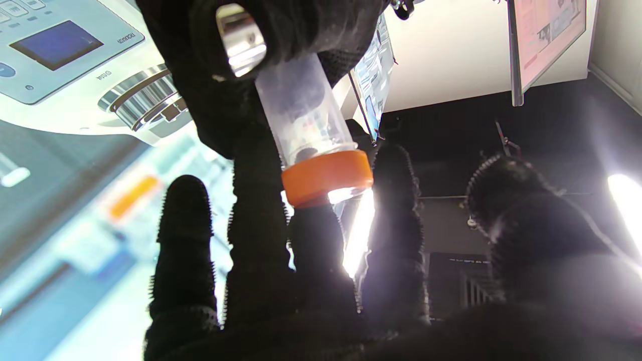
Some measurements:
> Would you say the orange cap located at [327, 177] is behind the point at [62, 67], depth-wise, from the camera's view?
no
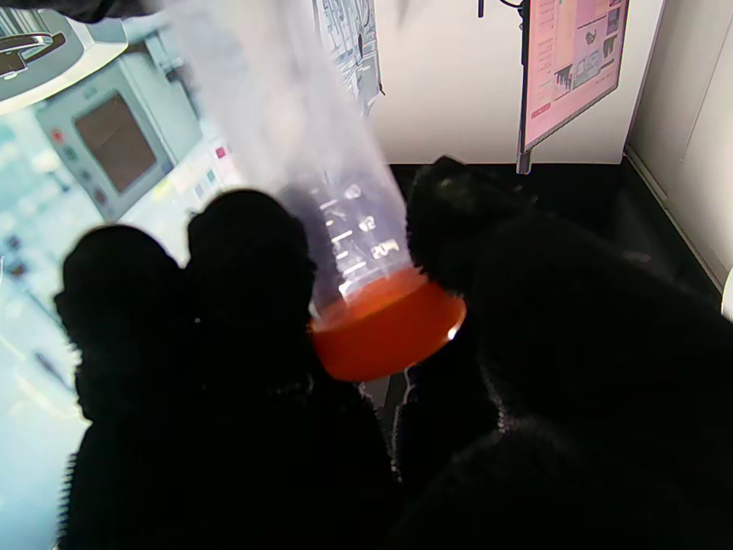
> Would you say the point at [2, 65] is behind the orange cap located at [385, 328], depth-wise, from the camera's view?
yes
